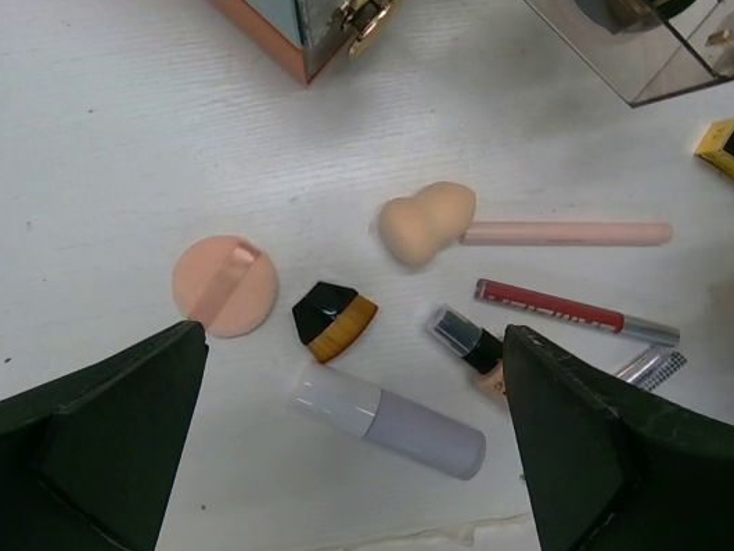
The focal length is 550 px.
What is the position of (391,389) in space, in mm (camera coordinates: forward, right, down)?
(338, 15, 71)

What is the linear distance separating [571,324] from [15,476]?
1.056 ft

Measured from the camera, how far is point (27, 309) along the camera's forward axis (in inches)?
12.49

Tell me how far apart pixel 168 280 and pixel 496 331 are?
20.1 cm

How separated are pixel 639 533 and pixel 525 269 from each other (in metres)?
0.273

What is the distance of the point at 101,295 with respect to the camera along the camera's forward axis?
319 mm

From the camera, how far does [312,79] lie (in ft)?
1.032

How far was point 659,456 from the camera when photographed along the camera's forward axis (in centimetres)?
6.7

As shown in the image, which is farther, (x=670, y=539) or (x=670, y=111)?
(x=670, y=111)

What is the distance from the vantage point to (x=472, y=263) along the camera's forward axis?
333 millimetres

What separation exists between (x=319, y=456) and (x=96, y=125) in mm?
237

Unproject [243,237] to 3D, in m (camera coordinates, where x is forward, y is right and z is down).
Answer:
(0.322, -0.073, -0.022)

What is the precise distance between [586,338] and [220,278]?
22.9 centimetres

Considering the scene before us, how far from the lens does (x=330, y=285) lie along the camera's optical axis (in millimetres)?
312

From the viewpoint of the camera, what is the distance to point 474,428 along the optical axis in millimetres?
345

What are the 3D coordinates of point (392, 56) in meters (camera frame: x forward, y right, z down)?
(0.316, 0.015, -0.128)

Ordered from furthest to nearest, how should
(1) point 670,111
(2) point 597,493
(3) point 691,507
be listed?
(1) point 670,111 > (2) point 597,493 > (3) point 691,507

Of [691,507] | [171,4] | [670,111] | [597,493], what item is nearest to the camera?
[691,507]

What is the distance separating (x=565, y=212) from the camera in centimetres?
33.4

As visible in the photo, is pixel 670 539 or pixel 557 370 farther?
pixel 557 370

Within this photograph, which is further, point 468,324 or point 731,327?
point 731,327

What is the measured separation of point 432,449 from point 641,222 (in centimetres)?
19.1

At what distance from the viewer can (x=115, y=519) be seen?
0.329 feet
